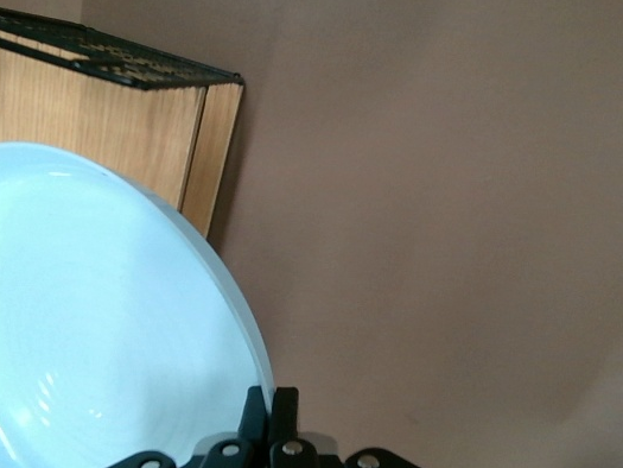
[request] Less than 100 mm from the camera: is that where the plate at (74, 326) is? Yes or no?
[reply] no
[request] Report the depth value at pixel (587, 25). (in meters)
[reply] about 0.399 m
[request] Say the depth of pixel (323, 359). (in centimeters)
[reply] about 52.7 cm
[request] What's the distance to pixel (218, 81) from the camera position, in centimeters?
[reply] about 31.9 cm
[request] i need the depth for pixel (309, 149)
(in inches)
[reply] about 17.5 in
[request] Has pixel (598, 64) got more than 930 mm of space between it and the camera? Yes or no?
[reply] no
